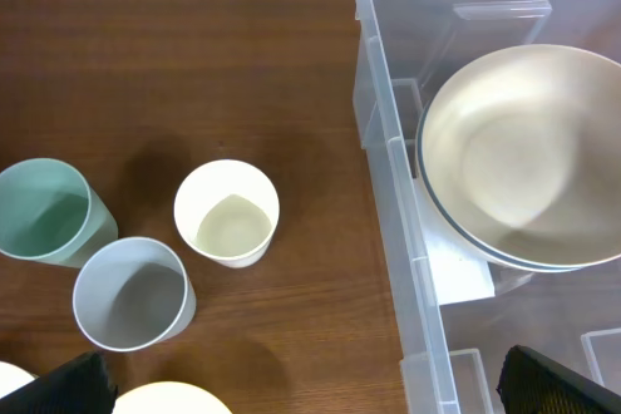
Operator: Which of the small cream round cup at (222, 180) and the container at (576, 314) is closer to the fingertips?
1) the small cream round cup
2) the container
Robot: 1
Operator: How much more must the gripper move forward for its fingers to be level with the pale green cup at (47, 220)?
1) 10 inches
2) 18 inches
Robot: 1
Operator: What's the lateral misalignment of the pale green cup at (47, 220) relative to the jaws?
1) left by 9 inches
2) right by 9 inches
Robot: 1
